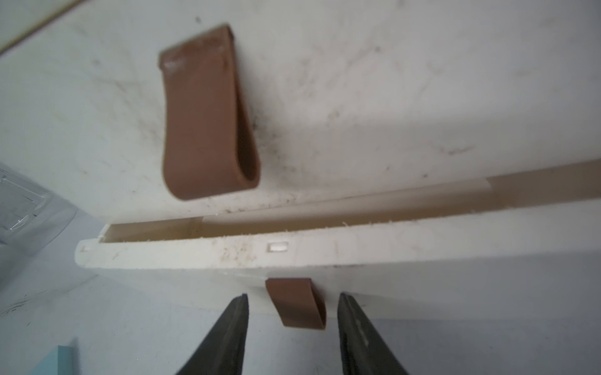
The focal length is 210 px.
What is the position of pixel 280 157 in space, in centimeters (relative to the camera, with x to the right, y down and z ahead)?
(-0.4, -1.0, 7.4)

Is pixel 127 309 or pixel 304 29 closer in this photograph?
pixel 304 29

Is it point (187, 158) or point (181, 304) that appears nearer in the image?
point (187, 158)

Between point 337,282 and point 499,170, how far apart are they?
6.6 cm

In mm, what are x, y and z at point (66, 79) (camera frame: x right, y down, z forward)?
(-69, -31, 64)

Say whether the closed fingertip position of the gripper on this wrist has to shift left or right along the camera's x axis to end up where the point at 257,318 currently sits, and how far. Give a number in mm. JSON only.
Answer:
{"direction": "left", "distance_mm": 22}

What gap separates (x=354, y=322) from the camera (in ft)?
0.247

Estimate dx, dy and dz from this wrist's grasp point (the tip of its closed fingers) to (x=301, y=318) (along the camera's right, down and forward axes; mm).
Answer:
(4, 7, 3)

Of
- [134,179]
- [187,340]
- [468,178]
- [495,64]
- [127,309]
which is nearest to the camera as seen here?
[495,64]

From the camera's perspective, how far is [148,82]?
62 mm

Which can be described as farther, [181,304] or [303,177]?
[181,304]

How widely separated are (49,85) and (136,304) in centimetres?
18.3

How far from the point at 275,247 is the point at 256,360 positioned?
78mm

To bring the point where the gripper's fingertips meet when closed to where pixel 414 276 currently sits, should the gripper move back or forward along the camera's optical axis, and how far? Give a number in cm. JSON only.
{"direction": "back", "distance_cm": 2.1}

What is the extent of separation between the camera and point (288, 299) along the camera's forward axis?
0.091 meters

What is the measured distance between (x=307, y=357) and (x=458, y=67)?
0.131 metres

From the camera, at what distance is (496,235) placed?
0.062 metres

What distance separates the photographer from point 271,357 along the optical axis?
0.379 ft

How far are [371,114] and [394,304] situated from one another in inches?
3.19

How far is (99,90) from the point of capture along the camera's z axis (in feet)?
0.214

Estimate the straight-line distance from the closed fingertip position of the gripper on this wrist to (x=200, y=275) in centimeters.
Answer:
4.4

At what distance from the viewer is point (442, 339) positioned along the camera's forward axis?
0.333 feet

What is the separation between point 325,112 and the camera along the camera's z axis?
62mm

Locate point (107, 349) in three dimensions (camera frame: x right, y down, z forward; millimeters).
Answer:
(-146, 120, 166)

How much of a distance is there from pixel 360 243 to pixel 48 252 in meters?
0.417

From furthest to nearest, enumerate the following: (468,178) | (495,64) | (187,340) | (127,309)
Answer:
(127,309)
(187,340)
(468,178)
(495,64)

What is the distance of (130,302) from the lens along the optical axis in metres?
0.188
